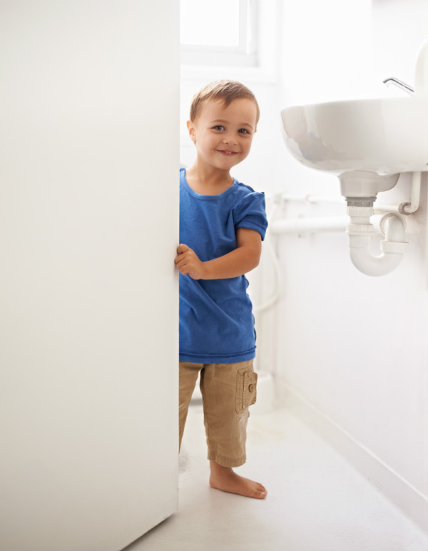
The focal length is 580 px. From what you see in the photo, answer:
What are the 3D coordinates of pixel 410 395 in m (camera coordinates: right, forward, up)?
(0.42, 1.23, -0.26)

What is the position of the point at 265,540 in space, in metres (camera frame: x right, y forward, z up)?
(0.10, 1.13, -0.52)

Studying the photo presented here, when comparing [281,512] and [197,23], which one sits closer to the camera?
[281,512]

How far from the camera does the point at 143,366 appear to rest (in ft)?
3.49

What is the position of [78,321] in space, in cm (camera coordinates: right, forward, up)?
(-22, 94, -8)

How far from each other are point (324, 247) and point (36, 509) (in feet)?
3.45

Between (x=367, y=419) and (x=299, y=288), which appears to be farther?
(x=299, y=288)

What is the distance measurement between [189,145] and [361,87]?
22.7 inches

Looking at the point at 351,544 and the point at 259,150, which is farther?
the point at 259,150

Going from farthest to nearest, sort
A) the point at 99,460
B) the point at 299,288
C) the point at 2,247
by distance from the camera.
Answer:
the point at 299,288
the point at 99,460
the point at 2,247

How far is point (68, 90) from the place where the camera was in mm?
891

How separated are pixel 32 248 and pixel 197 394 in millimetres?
1118

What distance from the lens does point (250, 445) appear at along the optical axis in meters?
1.60

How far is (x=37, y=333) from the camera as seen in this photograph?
896 mm

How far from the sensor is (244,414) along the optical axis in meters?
1.31

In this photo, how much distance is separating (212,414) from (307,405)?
21.3 inches

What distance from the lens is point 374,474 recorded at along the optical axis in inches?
53.9

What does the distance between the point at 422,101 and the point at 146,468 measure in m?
0.82

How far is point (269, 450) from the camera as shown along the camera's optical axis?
5.14 feet

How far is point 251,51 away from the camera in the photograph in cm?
211

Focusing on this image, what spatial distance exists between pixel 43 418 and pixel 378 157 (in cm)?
72

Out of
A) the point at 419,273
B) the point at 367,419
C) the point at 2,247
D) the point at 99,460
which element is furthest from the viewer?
the point at 367,419

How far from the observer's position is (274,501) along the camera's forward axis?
1293 mm
